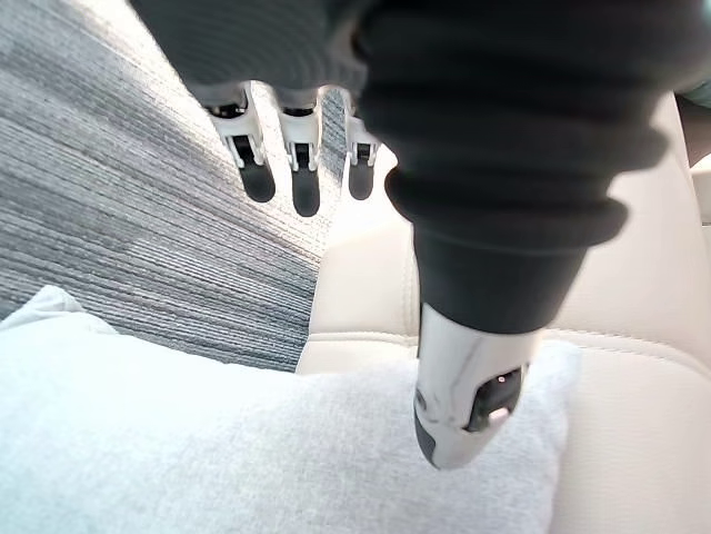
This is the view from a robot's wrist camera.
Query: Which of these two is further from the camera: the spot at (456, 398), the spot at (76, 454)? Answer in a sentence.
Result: As for the spot at (456, 398) and the spot at (76, 454), the farther away is the spot at (76, 454).
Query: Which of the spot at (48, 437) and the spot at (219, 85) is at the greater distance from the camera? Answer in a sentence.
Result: Ranking the spot at (48, 437) and the spot at (219, 85) by depth, the farther comes out as the spot at (48, 437).
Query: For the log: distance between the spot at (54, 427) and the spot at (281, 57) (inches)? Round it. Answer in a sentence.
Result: The real-world distance between the spot at (54, 427) and the spot at (281, 57) is approximately 7 inches.
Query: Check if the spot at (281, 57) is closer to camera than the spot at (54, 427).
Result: Yes.
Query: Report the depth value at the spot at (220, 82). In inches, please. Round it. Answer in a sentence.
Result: From the viewpoint of this photo, the spot at (220, 82) is 3 inches away.
